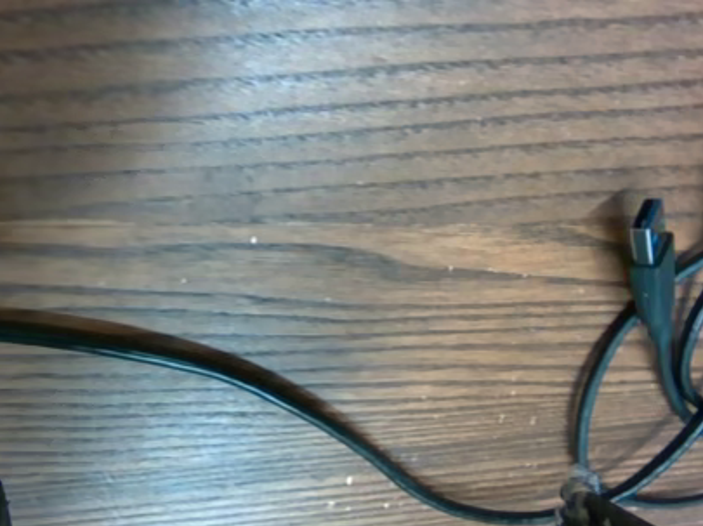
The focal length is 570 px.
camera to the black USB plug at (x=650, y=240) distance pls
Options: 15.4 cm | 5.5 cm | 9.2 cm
15.4 cm
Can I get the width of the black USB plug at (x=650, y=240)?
1.3 cm
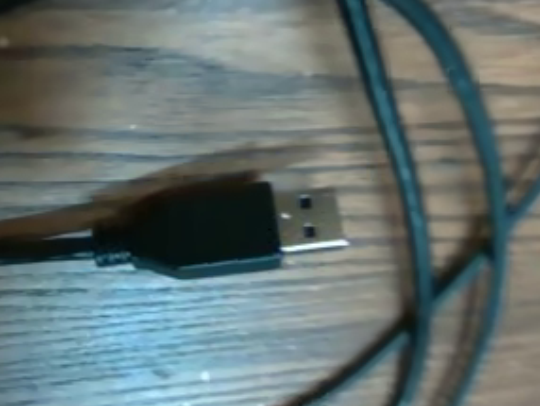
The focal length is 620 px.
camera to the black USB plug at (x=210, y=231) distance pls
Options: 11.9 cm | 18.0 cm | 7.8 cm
11.9 cm
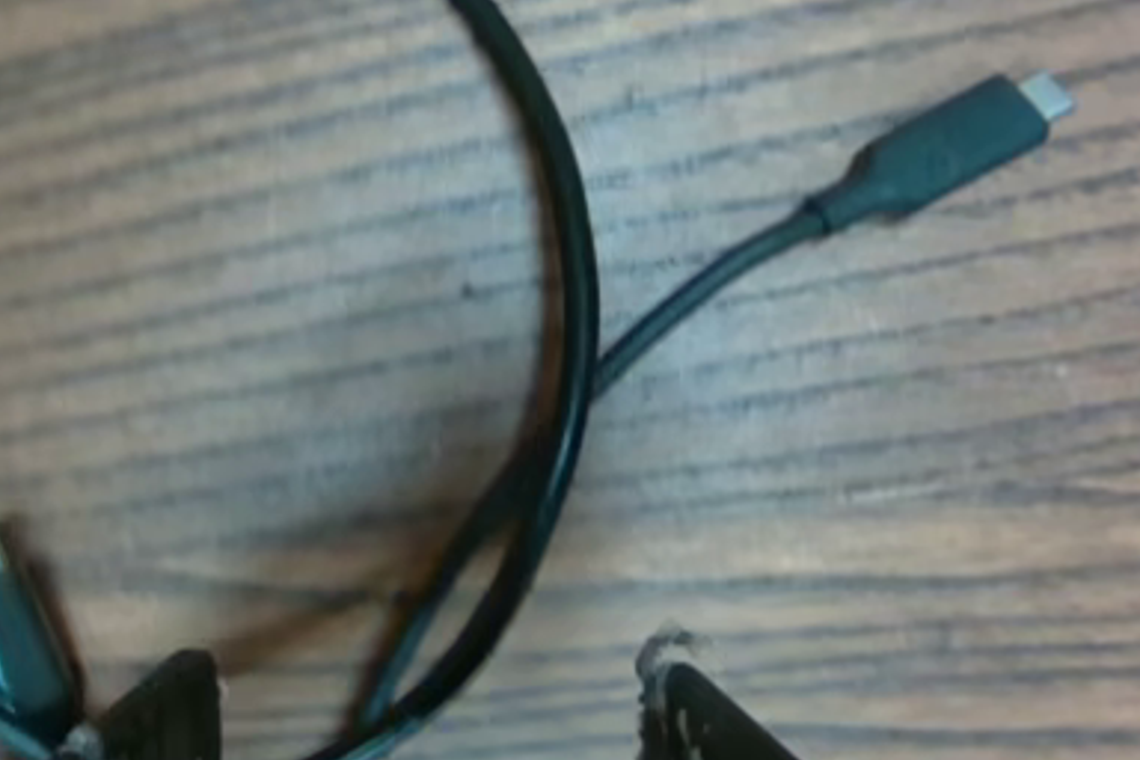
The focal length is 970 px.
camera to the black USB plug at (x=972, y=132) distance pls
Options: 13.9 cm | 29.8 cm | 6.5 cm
13.9 cm
